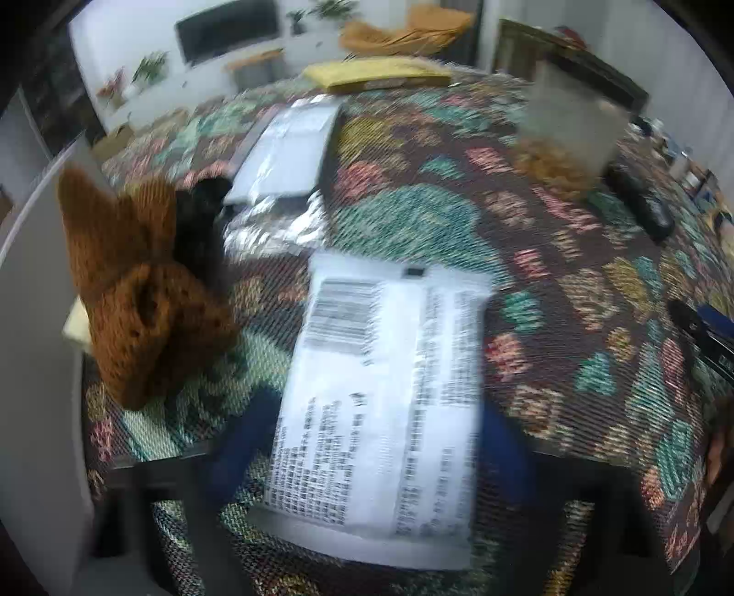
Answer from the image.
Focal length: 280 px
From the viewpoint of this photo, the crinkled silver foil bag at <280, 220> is 16 centimetres away.
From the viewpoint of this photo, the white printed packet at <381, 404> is 11 centimetres away.
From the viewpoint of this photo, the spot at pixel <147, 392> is 9 centimetres away.
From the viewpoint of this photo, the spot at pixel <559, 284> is 14 centimetres away.
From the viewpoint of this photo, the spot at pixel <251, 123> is 23 centimetres away.
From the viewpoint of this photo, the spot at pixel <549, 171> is 17 centimetres away.
